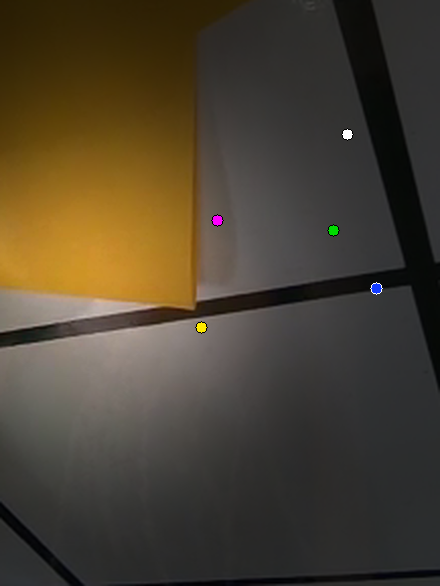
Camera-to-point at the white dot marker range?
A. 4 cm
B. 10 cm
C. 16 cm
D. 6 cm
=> B. 10 cm
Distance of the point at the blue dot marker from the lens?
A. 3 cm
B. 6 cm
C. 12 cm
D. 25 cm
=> C. 12 cm
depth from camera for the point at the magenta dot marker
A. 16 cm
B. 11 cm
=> B. 11 cm
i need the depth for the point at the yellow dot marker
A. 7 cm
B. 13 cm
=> B. 13 cm
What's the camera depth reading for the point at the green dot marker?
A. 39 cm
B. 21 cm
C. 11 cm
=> C. 11 cm
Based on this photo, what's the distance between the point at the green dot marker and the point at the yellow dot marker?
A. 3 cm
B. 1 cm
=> A. 3 cm
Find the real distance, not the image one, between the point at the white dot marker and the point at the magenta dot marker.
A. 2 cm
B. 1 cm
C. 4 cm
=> A. 2 cm
